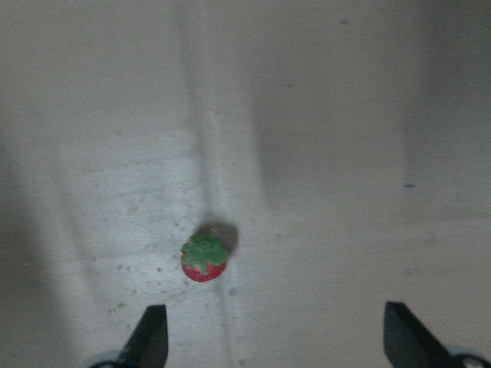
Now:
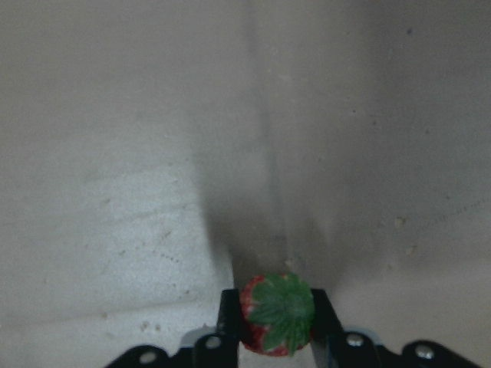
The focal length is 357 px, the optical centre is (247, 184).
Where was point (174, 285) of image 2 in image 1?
[139, 241]
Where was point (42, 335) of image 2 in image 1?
[53, 271]
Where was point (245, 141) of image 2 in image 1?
[185, 151]
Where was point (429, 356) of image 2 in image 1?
on the gripper
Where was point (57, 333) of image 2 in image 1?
[63, 270]
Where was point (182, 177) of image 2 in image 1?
[145, 172]
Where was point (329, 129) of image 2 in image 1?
[238, 146]
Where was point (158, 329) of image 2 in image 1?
[128, 269]
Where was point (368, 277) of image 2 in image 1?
[264, 241]
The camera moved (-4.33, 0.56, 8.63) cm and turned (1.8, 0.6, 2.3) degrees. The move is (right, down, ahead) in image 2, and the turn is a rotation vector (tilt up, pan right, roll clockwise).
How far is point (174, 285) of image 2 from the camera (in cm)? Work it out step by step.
In image 1: (139, 241)
Lens distortion: small
With the camera's turn undone = (139, 241) rotated by (-1.8, -0.6, -2.3) degrees = (137, 257)
Disparity in x = 137 - 174 = -37 px
Pixels from centre = 137 - 247 = -110 px
Depth = (focal length * move right - pixels from centre * move ahead) / disparity = (357 * (-4.33) - (-110) * 8.63) / (-37) = (-1545.81 - (-949.3)) / (-37) = -596.51 / (-37) = 16.1 cm
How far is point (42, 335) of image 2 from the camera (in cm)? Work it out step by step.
In image 1: (53, 271)
Lens distortion: small
With the camera's turn undone = (53, 271) rotated by (-1.8, -0.6, -2.3) degrees = (50, 291)
Disparity in y = 291 - 335 = -44 px
Pixels from centre = 291 - 184 = 107 px
Depth = (focal length * move down - pixels from centre * move ahead) / disparity = (357 * 0.56 - 107 * 8.63) / (-44) = (199.92 - 923.41) / (-44) = -723.49 / (-44) = 16.4 cm
